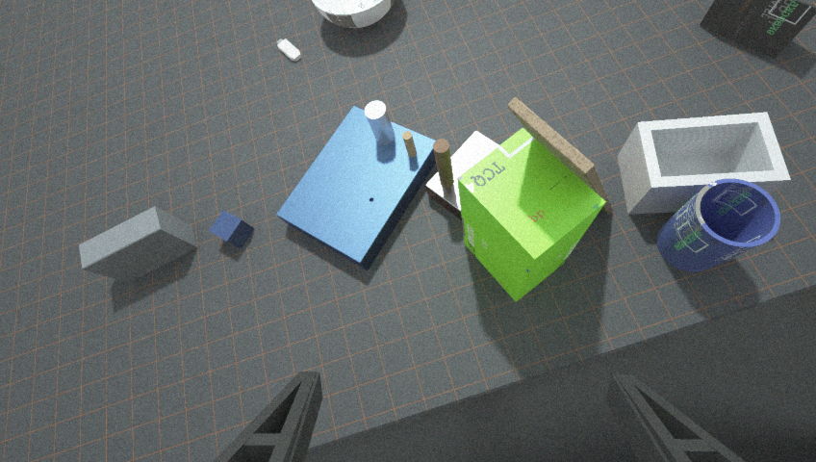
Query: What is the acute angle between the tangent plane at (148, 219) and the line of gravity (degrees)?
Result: 90°
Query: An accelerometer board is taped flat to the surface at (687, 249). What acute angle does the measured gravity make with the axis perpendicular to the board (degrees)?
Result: 89°
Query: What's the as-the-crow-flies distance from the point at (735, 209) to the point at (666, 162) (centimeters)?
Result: 7 centimeters
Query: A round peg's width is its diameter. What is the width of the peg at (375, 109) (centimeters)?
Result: 2 centimeters
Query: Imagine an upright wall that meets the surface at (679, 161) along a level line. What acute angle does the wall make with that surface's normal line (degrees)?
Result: 1°
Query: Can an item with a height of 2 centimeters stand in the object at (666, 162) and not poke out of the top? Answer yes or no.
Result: yes
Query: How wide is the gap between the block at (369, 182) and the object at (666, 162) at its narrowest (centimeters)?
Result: 16 centimeters
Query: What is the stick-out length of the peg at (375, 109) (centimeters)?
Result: 4 centimeters
